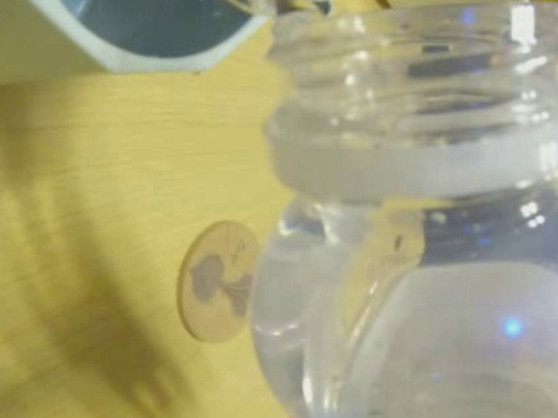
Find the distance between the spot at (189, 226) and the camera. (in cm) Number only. 25.3
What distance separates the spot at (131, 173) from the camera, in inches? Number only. 8.1
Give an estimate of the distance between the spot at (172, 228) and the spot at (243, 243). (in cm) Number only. 7.8
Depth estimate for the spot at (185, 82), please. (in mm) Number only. 224
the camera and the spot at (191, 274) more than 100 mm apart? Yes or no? yes
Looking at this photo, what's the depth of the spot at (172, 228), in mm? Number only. 239
